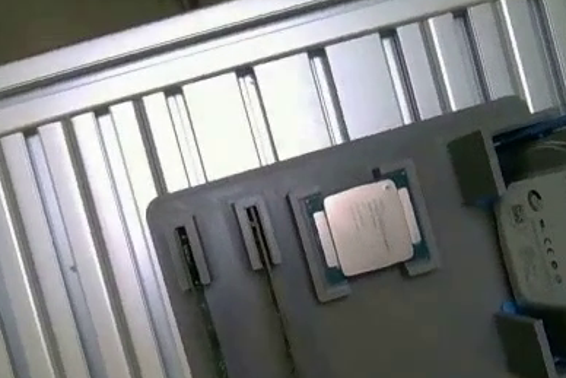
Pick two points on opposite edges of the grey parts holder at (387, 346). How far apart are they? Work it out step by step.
Real size: about 17.2 cm
Opposite edges: (194, 376), (509, 289)
Apparent size = sqrt((509 - 194)^2 + (376 - 289)^2) = 327 px
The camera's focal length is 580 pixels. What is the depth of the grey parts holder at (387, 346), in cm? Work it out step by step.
Distance = focal length * real size / apparent size = 580 * 17.2 / 327 = 30.5 cm
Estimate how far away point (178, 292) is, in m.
0.30
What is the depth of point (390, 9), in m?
0.31
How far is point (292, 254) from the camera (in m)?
0.30
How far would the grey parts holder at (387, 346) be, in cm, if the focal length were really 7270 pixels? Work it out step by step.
Distance = focal length * real size / apparent size = 7270 * 17.2 / 327 = 382.4 cm
